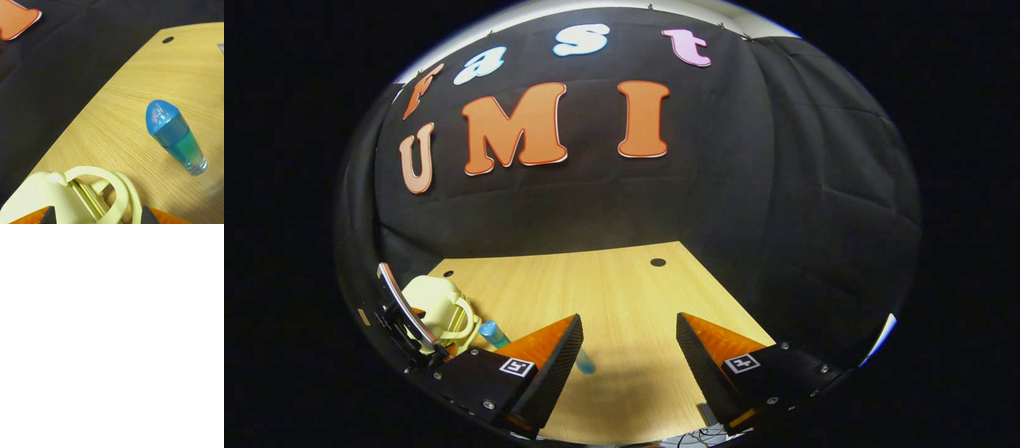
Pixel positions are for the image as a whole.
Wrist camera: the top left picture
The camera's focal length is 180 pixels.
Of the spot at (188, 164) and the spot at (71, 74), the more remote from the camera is the spot at (71, 74).
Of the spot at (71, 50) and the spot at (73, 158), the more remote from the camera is the spot at (71, 50).
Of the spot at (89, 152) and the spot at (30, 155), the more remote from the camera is the spot at (30, 155).
